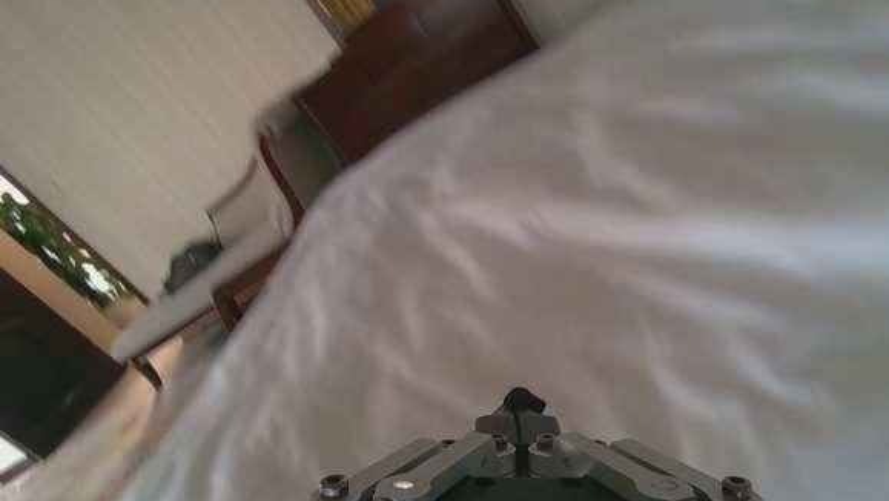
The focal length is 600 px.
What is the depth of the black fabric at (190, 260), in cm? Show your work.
True size ≈ 42.8 cm
Edges: (163, 283), (215, 241)
Size in the image = √((215 - 163)² + (283 - 241)²) = 67 px
Distance from the camera = focal length · true size / size in the image = 600 · 42.8 / 67 = 383.3 cm
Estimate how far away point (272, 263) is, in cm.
173.9
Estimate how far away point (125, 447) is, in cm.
323.4
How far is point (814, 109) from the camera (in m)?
0.510
